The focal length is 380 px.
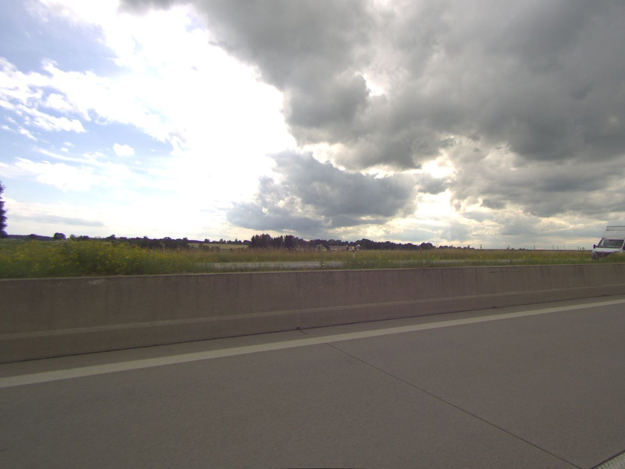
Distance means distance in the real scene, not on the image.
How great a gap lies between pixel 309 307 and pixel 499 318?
365 centimetres

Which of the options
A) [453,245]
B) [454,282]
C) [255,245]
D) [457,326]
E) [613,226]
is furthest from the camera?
[453,245]

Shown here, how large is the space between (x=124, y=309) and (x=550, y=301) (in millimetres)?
9284

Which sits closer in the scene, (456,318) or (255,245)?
(456,318)

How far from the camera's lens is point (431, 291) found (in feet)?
25.8

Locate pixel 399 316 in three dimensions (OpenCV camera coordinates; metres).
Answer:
(1.60, 1.46, 7.05)

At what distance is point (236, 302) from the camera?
5857mm

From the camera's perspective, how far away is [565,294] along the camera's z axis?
10171 millimetres

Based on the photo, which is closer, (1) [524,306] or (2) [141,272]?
(2) [141,272]

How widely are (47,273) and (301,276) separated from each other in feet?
11.6

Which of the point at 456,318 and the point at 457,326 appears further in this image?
the point at 456,318

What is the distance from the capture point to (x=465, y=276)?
8.49 m

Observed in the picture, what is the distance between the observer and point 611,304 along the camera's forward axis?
8.94 metres

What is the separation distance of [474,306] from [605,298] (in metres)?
4.26

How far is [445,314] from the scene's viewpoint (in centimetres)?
740

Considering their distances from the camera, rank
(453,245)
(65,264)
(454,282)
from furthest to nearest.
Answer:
(453,245) → (454,282) → (65,264)

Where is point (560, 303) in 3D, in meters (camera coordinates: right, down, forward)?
(5.85, 1.57, 8.87)

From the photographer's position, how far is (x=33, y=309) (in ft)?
15.5

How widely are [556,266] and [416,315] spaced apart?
5.57 m

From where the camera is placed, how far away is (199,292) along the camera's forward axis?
5.65 meters

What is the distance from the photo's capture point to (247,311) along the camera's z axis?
5.97 metres

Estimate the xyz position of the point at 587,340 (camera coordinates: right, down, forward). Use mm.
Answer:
(4168, 1537, 5687)

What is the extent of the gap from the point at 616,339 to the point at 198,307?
6352 millimetres
